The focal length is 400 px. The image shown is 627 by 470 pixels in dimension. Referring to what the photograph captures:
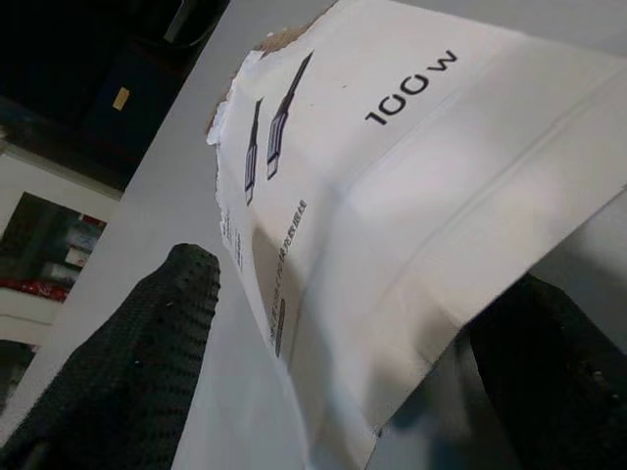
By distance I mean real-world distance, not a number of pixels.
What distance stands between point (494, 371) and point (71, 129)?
0.994 meters

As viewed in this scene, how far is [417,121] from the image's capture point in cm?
8.2

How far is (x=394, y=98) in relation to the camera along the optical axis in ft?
0.295

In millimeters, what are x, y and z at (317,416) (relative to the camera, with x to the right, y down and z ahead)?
(2, 43, 91)

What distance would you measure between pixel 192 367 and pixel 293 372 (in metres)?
0.030

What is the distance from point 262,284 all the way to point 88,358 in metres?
0.064

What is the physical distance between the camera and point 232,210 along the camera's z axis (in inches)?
5.82

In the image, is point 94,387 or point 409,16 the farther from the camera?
point 409,16

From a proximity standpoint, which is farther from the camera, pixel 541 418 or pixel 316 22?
pixel 316 22

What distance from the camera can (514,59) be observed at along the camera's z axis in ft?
0.238

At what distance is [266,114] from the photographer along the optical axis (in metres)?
0.131

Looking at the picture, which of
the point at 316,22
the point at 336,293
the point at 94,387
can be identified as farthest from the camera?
the point at 316,22

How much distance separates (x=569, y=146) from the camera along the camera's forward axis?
5.9 cm

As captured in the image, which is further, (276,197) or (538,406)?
(276,197)

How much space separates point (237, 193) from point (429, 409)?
0.305 feet

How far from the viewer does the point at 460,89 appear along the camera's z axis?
79 mm

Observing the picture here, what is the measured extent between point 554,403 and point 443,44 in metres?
0.073

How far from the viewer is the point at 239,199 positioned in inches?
5.52

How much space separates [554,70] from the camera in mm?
66

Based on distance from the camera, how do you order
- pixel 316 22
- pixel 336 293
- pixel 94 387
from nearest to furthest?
pixel 94 387 → pixel 336 293 → pixel 316 22

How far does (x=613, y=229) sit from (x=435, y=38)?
0.053 m

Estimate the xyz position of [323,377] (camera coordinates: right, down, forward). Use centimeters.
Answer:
(0.3, 3.3, 8.8)

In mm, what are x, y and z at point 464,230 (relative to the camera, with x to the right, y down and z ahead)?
(25, 0, 64)
